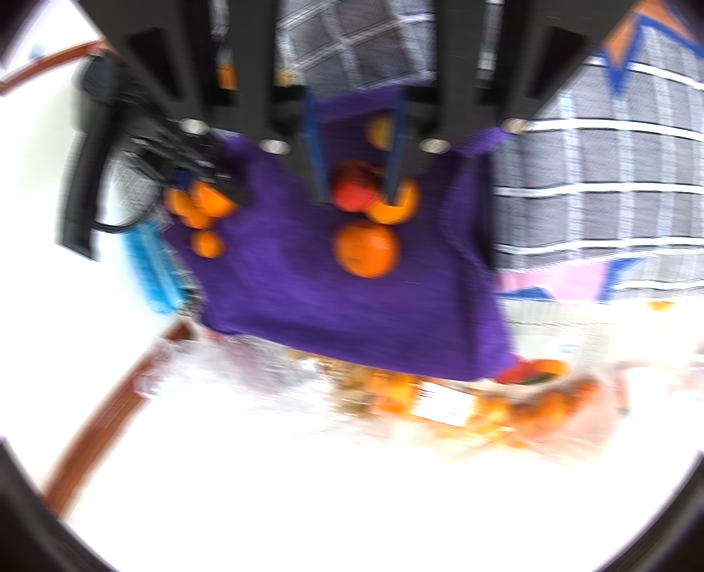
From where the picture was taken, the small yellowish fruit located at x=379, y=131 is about 131 millimeters away.
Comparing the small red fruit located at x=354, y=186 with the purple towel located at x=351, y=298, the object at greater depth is the purple towel.
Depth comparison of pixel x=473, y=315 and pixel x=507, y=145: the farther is pixel x=473, y=315.
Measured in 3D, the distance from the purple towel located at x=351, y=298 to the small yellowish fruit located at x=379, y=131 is 152 millimeters.
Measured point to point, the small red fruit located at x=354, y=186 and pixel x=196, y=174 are 123 millimeters apart.
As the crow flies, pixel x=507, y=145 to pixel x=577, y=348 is 180 millimeters.
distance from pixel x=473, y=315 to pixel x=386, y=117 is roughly 133 millimeters
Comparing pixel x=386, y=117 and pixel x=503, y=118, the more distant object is pixel x=386, y=117.
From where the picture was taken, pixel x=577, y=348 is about 168 millimeters away.
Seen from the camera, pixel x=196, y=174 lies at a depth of 158 millimeters.
